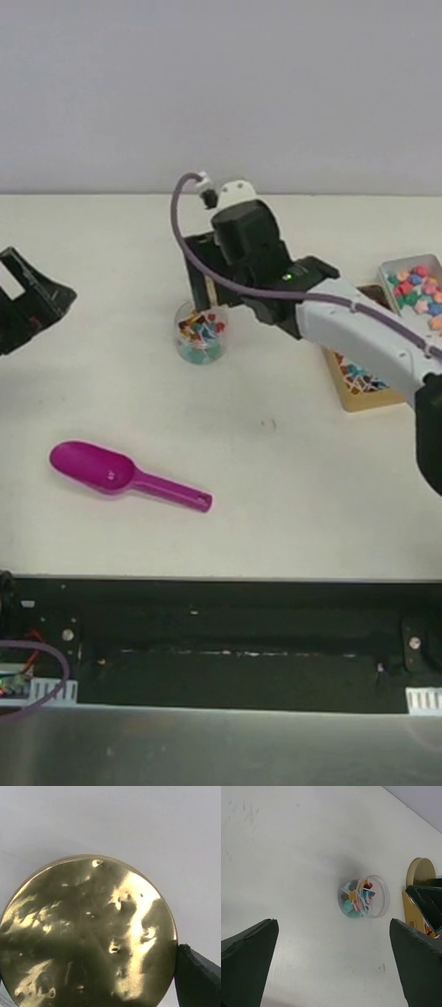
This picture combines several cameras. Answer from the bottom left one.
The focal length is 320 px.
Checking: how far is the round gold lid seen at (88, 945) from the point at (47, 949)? 1.8 centimeters
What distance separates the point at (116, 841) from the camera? 29.9 centimeters
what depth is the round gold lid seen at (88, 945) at 13.7 centimeters
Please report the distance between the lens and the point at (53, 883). 13.7 centimeters
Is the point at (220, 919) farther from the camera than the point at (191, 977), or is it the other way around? the point at (220, 919)
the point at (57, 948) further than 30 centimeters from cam no
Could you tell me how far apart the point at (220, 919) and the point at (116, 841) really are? 11.8 centimeters
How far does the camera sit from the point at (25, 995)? 13.5 centimeters
